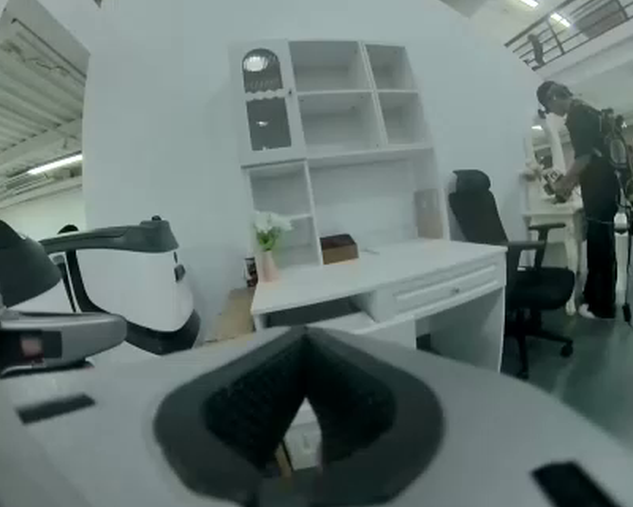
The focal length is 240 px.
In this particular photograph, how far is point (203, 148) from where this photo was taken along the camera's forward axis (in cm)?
112.0

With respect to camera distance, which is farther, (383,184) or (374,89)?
(383,184)

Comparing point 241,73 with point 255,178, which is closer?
point 241,73

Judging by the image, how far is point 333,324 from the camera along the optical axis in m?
0.811

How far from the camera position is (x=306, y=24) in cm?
107.5

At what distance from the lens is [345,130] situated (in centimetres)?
121.3

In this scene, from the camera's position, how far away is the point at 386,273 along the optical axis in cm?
83.2

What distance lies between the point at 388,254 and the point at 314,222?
38.3cm

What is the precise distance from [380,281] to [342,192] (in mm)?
666

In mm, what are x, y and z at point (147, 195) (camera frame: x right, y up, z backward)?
(-915, 285, -1109)

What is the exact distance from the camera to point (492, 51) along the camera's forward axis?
132.5 cm

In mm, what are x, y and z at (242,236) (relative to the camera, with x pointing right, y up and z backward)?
(-387, 82, -1225)

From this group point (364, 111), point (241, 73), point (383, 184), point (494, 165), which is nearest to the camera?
point (241, 73)

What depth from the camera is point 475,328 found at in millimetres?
1071

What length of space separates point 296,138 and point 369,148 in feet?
1.420

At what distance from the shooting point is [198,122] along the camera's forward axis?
1092mm

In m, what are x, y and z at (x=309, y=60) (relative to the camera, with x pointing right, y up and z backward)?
(-0.040, 1.045, -1.050)

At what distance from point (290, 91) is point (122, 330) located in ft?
3.532

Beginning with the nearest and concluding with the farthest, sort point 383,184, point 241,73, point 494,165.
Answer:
point 241,73, point 383,184, point 494,165

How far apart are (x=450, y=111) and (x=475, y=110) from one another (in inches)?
10.36

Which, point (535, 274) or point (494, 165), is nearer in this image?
point (535, 274)

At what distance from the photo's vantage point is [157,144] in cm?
107.3

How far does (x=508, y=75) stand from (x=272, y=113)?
84.16 inches
